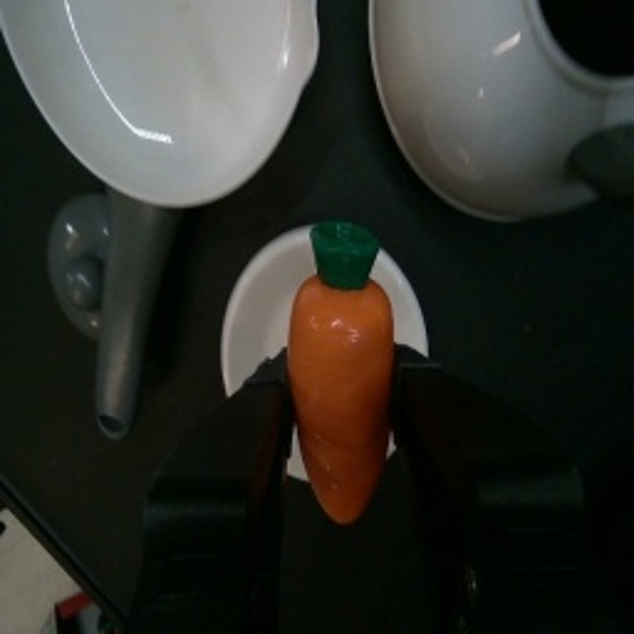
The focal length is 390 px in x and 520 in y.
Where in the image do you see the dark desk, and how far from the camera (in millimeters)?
[50, 149], 239 millimeters

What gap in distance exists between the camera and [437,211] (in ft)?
0.73

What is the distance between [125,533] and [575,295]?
340mm

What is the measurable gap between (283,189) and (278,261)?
0.106 feet

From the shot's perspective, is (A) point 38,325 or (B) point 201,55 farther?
(A) point 38,325

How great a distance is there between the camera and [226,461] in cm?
7.9

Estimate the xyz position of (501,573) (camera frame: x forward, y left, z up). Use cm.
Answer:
(6.8, -3.3, -3.4)

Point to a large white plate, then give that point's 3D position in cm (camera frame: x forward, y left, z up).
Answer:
(177, 100), at (21.0, 7.6, 8.9)

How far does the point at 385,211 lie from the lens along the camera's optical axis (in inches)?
8.91

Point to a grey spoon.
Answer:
(112, 310)

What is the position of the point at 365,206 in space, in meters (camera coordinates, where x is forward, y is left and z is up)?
(0.227, -0.028, 0.049)

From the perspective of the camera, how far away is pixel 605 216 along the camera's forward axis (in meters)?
0.22

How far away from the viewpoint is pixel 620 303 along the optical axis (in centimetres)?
22.6

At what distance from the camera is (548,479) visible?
0.07 m

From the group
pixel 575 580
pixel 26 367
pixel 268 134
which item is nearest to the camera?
pixel 575 580

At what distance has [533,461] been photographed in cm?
7.3

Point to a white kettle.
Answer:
(521,112)

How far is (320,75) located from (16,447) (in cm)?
29.8

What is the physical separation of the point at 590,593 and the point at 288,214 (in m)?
0.20

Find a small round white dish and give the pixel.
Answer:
[261, 310]

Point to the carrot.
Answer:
(343, 372)

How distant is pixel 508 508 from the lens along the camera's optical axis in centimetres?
7.1

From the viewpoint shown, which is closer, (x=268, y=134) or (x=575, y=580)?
(x=575, y=580)
